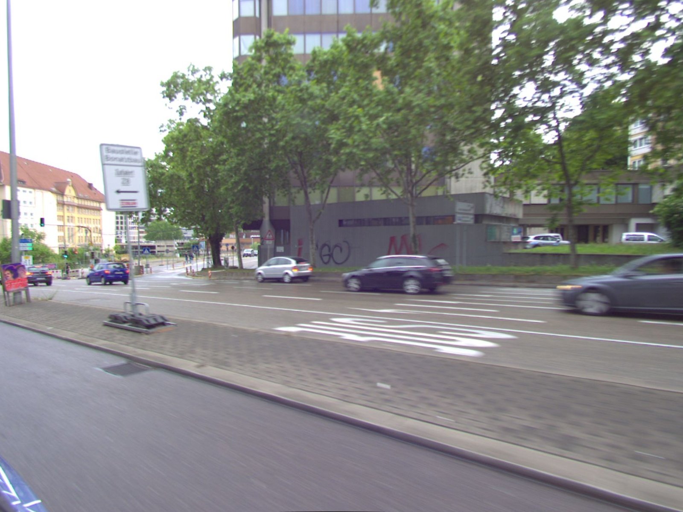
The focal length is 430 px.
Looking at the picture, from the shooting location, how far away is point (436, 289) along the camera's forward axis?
1547 centimetres

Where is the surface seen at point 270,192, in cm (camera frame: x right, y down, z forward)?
(-523, -457, 3146)

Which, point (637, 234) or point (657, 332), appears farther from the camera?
point (637, 234)

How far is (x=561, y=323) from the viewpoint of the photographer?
28.1 feet

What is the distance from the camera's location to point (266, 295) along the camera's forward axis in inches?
675

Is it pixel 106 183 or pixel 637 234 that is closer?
pixel 106 183

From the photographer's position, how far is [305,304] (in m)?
12.9

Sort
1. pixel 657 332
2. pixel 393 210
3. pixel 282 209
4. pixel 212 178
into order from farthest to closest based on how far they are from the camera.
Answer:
pixel 282 209, pixel 212 178, pixel 393 210, pixel 657 332

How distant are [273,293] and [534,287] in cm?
1113

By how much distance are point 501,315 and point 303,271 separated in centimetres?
1501

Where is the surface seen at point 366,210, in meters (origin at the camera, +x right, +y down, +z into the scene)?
(1.93, -3.42, 32.73)

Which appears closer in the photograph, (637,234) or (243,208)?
(243,208)

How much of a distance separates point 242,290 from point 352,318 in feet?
40.3

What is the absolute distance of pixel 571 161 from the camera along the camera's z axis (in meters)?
19.9

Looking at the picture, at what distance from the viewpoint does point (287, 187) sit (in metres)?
33.3

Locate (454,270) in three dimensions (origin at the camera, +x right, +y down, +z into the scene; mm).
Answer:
(4007, 492, 15131)

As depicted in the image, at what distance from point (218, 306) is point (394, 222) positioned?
2065 centimetres

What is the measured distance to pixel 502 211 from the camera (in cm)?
2957

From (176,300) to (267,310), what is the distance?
572 cm

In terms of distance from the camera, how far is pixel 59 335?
8326mm

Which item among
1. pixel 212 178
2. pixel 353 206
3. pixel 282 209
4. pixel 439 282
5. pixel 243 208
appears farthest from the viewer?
pixel 282 209

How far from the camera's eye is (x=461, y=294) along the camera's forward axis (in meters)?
16.3

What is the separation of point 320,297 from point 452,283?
15.6 ft
